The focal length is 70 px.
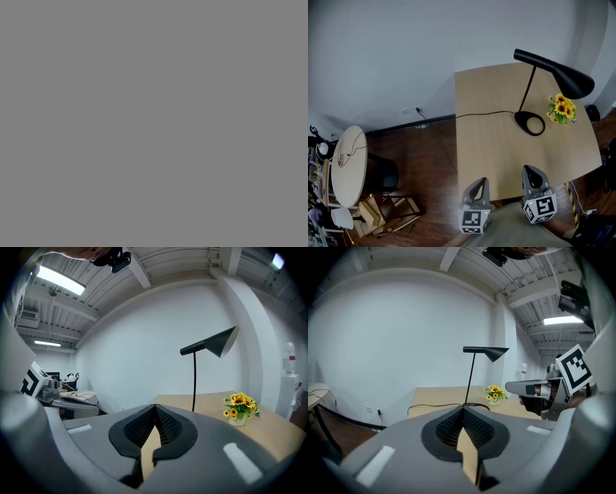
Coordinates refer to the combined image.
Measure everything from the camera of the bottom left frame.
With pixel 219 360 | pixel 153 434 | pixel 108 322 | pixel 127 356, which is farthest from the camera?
pixel 108 322

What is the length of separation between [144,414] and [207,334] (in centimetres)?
105.6

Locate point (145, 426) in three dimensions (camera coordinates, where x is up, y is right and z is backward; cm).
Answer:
(-6.9, -1.1, -7.3)

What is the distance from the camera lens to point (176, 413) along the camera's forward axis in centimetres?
7.5

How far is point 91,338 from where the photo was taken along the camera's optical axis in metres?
1.813

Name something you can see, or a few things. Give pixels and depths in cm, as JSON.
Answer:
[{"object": "lamp", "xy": [194, 384], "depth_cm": 35.5}]

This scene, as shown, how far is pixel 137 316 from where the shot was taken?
1122 millimetres

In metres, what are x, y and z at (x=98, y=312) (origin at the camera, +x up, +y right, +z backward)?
(1.688, -1.677, -1.483)

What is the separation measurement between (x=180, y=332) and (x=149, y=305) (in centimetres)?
78.2

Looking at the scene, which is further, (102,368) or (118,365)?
(102,368)

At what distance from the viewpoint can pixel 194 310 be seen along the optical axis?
2.547ft

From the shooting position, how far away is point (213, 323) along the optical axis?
694 mm

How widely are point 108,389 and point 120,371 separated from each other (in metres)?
0.601

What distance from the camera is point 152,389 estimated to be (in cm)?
101.3

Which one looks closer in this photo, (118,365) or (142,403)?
(142,403)

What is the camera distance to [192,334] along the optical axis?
0.809m

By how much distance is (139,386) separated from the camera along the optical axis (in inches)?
43.31

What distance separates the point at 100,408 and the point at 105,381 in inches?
37.78
